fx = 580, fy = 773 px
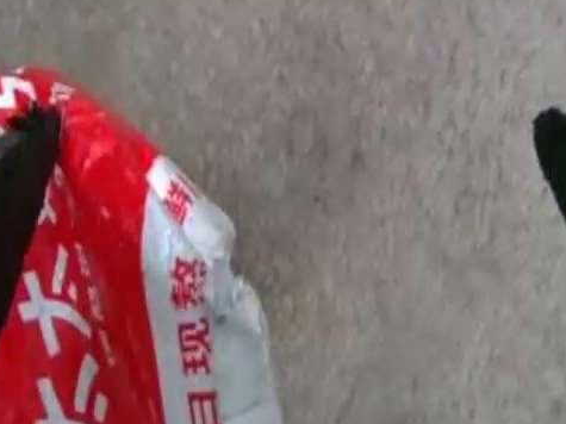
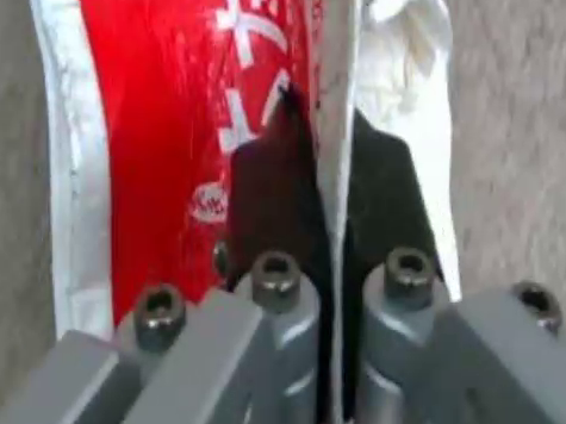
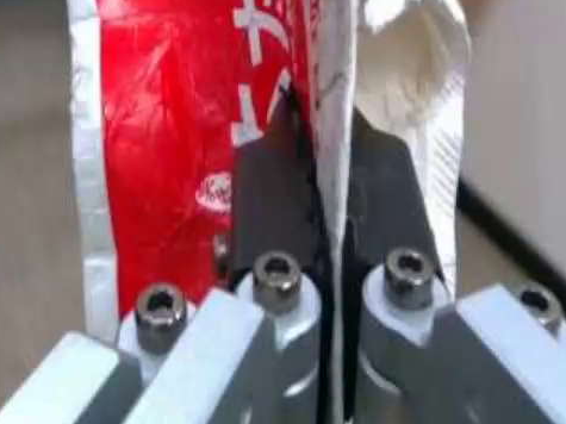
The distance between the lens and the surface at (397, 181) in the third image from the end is 18.5cm.
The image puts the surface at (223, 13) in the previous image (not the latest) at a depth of 12.8cm.
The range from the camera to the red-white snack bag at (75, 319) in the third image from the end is 13.1cm.
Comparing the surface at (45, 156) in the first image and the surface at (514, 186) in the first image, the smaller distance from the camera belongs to the surface at (45, 156) in the first image.
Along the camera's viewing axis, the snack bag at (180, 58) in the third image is 14.4cm out.
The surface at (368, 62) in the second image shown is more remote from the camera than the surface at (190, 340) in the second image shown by 5.6cm.
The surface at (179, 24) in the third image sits 14.5cm from the camera.
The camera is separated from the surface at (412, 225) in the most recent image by 10.6cm.
